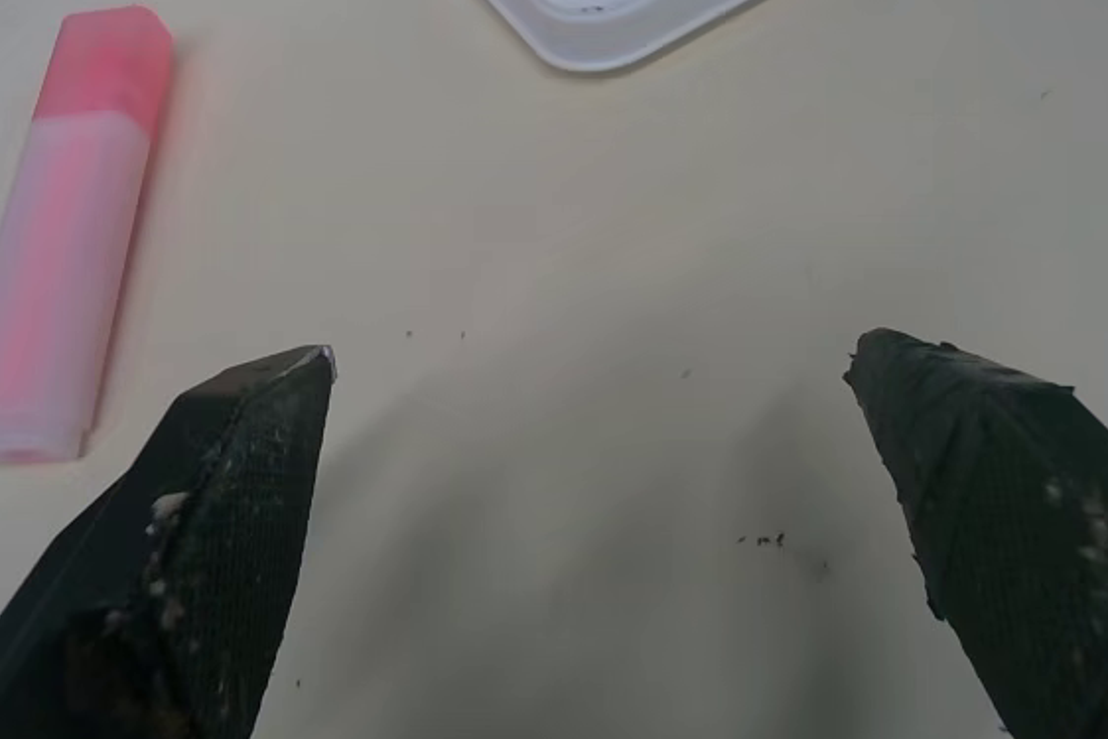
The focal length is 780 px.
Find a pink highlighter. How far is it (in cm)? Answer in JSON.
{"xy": [30, 373], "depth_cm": 15.3}
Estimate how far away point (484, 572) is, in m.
0.13
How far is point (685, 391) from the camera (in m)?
0.14
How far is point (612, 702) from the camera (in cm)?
11.9
